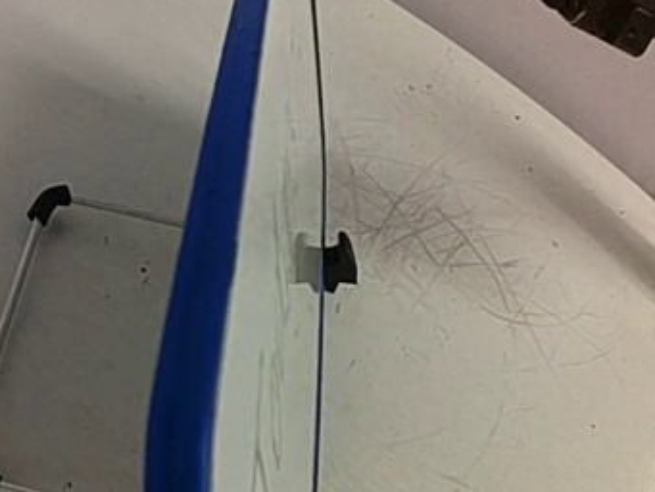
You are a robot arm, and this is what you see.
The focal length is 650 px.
### Between the spot at <43, 0> and the spot at <565, 14>, which is further from where the shot was taken? Reply in plain English.
The spot at <43, 0> is the more distant one.

### Between the spot at <475, 104> and the spot at <335, 421>, which is further from where the shot was taken? Reply in plain English.
The spot at <475, 104> is the more distant one.

### Between the spot at <81, 444> and the spot at <206, 102>, which is further from where the shot was taken? Reply in plain English.
The spot at <206, 102> is the more distant one.

### So how far away from us is the spot at <498, 350> in this picture? Reply in plain English.
Roughly 16 in.

